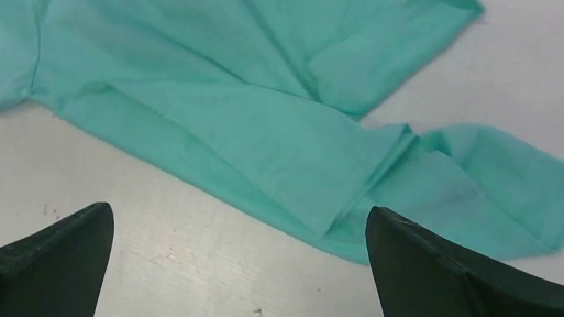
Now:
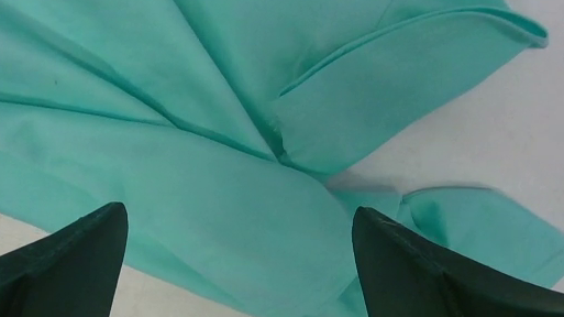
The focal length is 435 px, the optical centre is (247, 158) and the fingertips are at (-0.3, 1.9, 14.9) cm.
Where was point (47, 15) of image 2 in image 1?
[180, 28]
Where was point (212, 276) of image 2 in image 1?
[282, 200]
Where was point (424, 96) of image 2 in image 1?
[407, 54]
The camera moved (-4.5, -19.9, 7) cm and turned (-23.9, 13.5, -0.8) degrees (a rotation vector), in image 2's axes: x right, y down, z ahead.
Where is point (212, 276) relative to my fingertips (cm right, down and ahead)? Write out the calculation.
Match in image 1: (282, 200)
Lens distortion: small
With the camera's turn undone = (282, 200) rotated by (23.9, -13.5, 0.8) degrees = (177, 12)
Shift in y = 12 - 276 = -264 px
Pixels from centre = 12 - 158 = -146 px
Depth = (focal length * move down - pixels from centre * move ahead) / shift = (435 * (-19.9) - (-146) * 7) / (-264) = (-8656.5 - (-1022)) / (-264) = -7634.5 / (-264) = 28.9 cm
Right of the camera = (x - centre x) * depth / focal length = (212 - 247) * 28.9 / 435 = -2.3 cm
Down from the camera = (y - centre y) * depth / focal length = (276 - 158) * 28.9 / 435 = 7.8 cm
From the fingertips = (right, down, depth) - fingertips = (-2.3, 7.8, 28.9) - (-0.3, 1.9, 14.9) = (-2.0, 5.9, 14.0) cm
If I closed now, would that point be between the fingertips? no
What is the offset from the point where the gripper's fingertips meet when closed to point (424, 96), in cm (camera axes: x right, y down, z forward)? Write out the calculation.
Match in image 1: (407, 54)
Lens distortion: small
With the camera's turn undone = (407, 54) rotated by (23.9, -13.5, 0.8) degrees = (321, -157)
Shift in y = -157 - 96 = -253 px
Pixels from centre = -157 - 158 = -315 px
Depth = (focal length * move down - pixels from centre * move ahead) / shift = (435 * (-19.9) - (-315) * 7) / (-253) = (-8656.5 - (-2205)) / (-253) = -6451.5 / (-253) = 25.5 cm
Right of the camera = (x - centre x) * depth / focal length = (424 - 247) * 25.5 / 435 = 10.4 cm
Down from the camera = (y - centre y) * depth / focal length = (96 - 158) * 25.5 / 435 = -3.6 cm
From the fingertips = (right, down, depth) - fingertips = (10.4, -3.6, 25.5) - (-0.3, 1.9, 14.9) = (10.7, -5.5, 10.6) cm
If I closed now, would that point be between the fingertips? no
